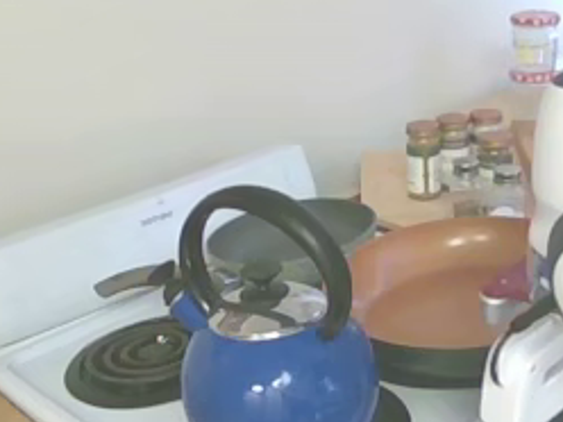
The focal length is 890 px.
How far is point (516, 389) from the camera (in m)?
0.616
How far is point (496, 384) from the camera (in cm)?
63.0
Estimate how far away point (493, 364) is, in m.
0.616
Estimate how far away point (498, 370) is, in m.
0.615
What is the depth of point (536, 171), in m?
0.609
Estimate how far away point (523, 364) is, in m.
0.611
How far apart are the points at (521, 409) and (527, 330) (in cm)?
5.6
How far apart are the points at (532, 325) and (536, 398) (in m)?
0.054
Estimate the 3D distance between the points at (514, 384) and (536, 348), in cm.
3.0
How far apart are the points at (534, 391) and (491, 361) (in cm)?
3.7
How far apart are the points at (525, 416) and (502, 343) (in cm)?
6.3
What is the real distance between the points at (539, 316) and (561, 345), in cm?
3.0
